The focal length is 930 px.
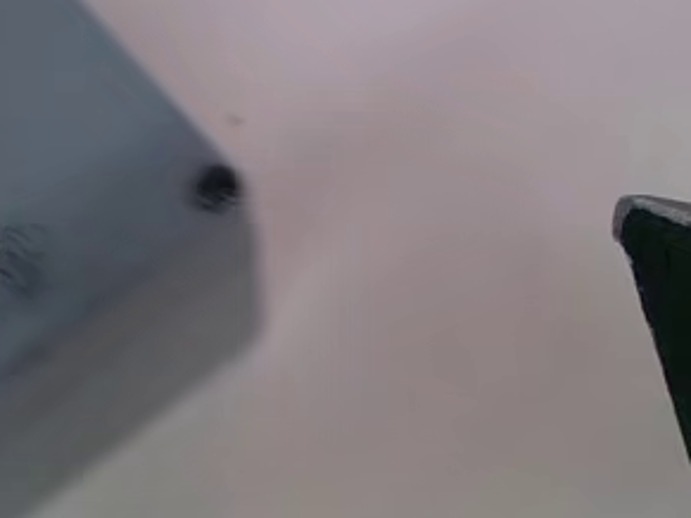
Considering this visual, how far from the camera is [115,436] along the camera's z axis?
0.536 ft

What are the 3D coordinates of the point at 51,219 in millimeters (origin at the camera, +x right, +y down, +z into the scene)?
(-41, -5, 125)

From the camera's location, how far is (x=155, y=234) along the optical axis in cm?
12.5

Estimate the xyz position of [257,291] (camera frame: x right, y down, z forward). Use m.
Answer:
(-0.015, 0.005, 0.162)

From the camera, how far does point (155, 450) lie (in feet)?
0.551

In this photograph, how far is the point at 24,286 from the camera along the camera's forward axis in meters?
0.121

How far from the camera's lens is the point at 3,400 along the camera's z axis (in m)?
0.126

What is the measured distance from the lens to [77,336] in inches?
4.96

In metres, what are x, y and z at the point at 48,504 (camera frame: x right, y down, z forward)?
(-0.053, 0.043, 0.163)

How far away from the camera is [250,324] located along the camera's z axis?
169mm

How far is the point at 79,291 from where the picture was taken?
0.121 m

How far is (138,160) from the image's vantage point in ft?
0.425
